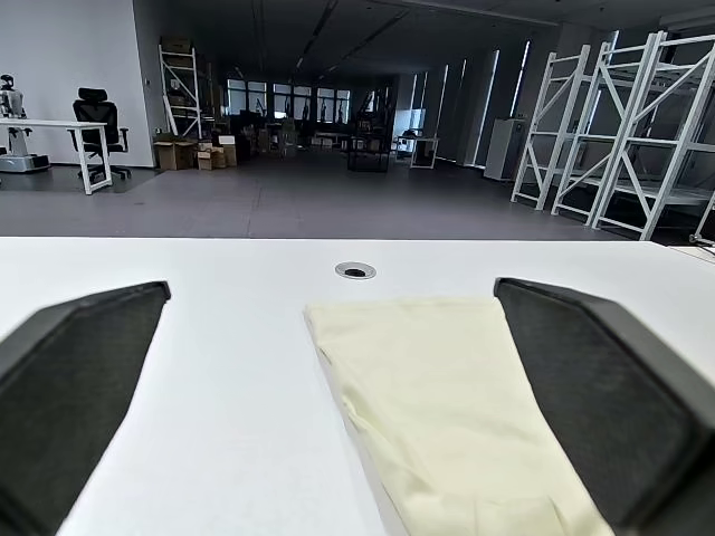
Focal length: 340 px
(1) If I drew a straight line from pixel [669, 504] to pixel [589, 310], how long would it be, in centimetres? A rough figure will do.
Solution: 3 centimetres
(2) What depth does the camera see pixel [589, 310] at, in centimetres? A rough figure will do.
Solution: 7 centimetres
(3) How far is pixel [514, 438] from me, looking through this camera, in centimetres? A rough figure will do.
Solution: 24 centimetres
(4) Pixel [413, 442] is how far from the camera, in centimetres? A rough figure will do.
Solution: 23 centimetres
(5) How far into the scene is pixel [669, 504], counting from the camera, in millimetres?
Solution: 45 millimetres
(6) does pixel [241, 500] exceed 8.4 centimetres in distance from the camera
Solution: yes
